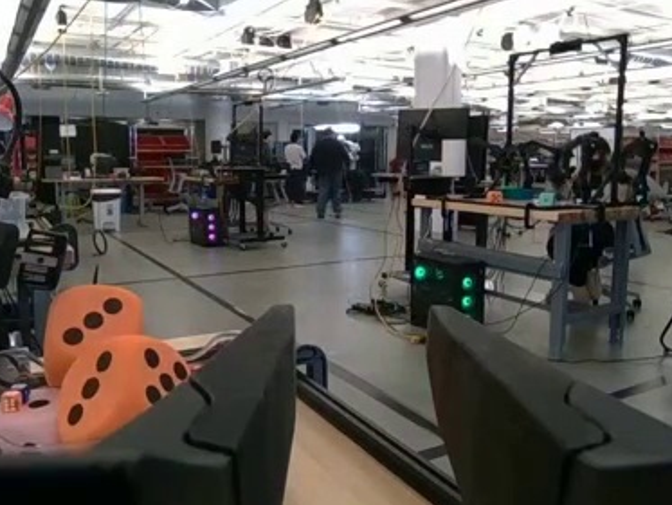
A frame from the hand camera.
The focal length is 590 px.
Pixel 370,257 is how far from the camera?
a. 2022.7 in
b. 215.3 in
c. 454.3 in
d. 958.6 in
b
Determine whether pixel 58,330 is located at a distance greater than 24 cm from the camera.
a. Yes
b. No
a
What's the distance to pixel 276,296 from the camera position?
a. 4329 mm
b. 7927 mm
a
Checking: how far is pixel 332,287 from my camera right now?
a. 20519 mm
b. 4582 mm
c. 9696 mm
b
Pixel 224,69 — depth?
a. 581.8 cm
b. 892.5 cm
a
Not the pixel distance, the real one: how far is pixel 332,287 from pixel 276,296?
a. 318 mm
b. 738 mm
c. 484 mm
c
